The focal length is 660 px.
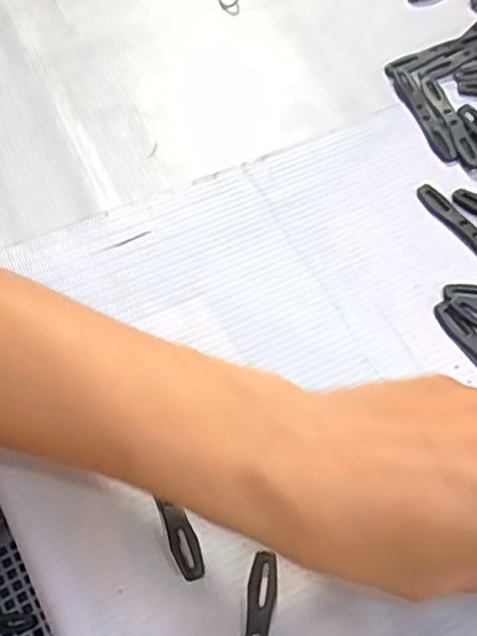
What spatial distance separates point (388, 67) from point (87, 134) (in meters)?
0.174

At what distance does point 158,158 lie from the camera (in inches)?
13.72

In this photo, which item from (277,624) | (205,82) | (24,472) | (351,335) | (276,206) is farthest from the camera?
(205,82)

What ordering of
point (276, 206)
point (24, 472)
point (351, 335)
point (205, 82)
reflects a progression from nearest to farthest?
point (24, 472), point (351, 335), point (276, 206), point (205, 82)

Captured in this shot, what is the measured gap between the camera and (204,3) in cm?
40.7

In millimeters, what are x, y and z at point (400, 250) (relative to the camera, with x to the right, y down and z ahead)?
(79, -33, 321)

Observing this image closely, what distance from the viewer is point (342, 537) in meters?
0.185

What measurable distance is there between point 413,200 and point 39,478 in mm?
221

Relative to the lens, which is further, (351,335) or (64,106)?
(64,106)

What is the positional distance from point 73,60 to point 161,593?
292 millimetres

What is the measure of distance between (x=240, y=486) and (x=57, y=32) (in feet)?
1.043

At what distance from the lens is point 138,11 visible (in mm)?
404

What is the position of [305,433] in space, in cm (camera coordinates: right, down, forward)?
(2.0, 3.5, 19.4)

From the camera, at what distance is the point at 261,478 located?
0.186 meters

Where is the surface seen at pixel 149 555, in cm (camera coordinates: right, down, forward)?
(-3.4, 9.0, 24.6)

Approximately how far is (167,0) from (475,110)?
7.78 inches

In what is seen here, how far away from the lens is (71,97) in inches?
14.43

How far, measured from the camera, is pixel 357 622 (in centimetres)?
23.6

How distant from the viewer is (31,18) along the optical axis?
1.301 feet

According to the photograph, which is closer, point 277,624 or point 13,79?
point 277,624

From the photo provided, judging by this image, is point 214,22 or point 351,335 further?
point 214,22

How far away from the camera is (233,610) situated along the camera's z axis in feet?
0.778

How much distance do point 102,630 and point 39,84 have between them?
0.933 ft
